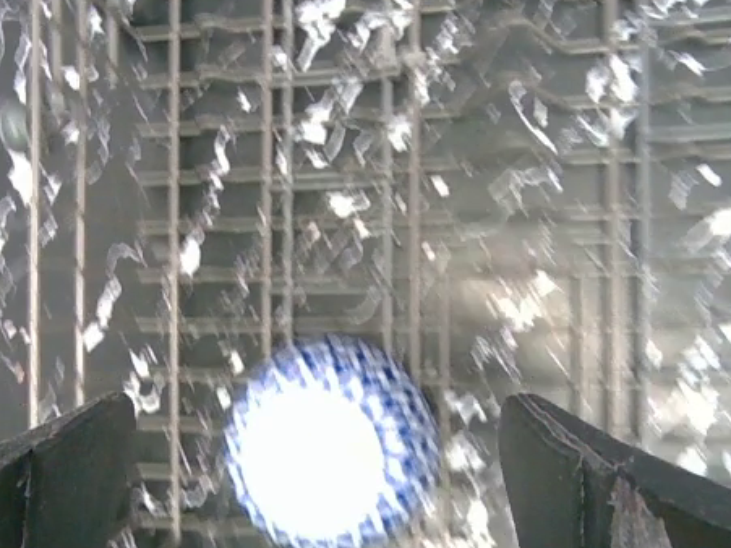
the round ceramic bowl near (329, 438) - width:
10.5 centimetres
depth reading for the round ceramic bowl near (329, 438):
29.3 centimetres
